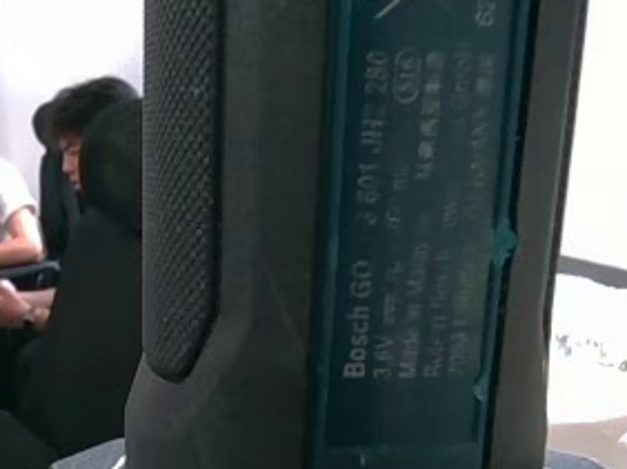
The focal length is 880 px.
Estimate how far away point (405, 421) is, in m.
0.064
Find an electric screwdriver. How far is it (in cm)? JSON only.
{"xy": [363, 3], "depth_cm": 5.7}
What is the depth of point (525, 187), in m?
0.062
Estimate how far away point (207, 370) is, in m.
0.065
